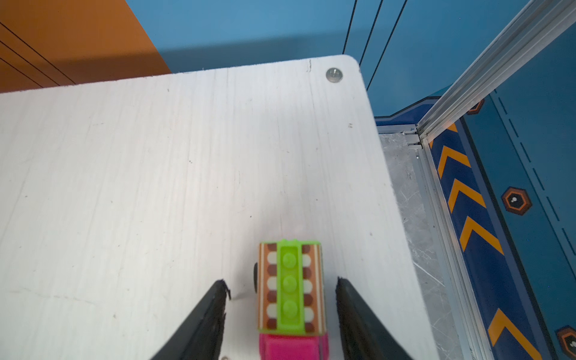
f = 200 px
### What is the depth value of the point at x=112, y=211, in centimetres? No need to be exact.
The point at x=112, y=211 sits about 12 cm away.

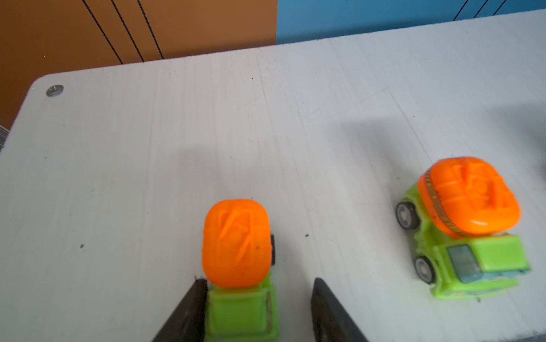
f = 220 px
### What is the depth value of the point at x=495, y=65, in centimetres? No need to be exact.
The point at x=495, y=65 sits about 17 cm away.

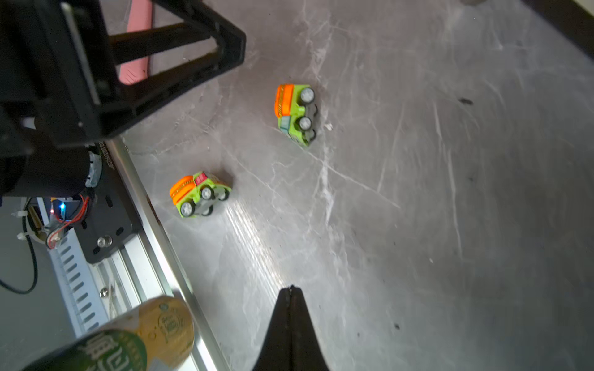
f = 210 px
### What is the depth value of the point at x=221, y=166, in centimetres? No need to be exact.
The point at x=221, y=166 sits about 22 cm away.

